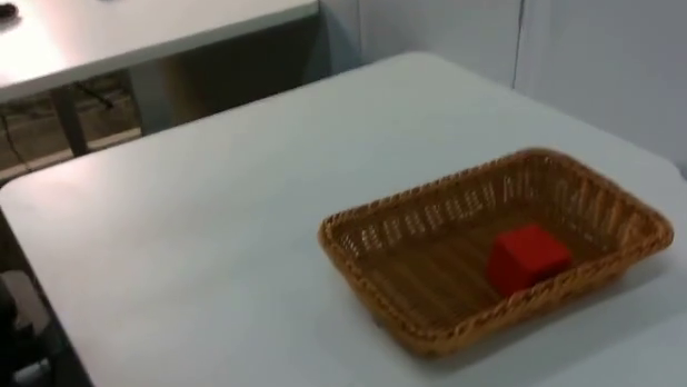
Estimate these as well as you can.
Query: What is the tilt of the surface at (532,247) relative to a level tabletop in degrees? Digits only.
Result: 2
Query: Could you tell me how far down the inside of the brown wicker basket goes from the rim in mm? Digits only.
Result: 52
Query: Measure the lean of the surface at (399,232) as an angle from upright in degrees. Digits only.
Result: 17
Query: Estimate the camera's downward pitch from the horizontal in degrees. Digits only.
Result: 33
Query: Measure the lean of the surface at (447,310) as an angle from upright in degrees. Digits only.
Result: 89
